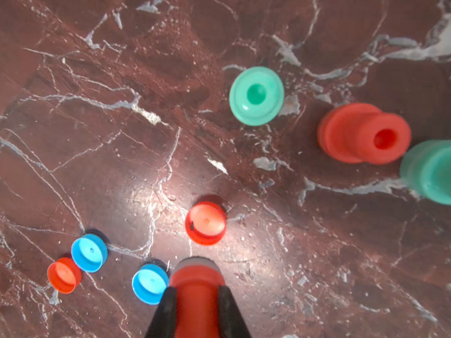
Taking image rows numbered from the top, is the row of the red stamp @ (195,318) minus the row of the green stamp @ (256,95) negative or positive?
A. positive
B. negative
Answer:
A
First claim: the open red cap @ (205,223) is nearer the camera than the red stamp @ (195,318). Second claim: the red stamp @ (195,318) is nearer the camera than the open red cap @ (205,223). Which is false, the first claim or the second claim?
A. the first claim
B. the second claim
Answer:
A
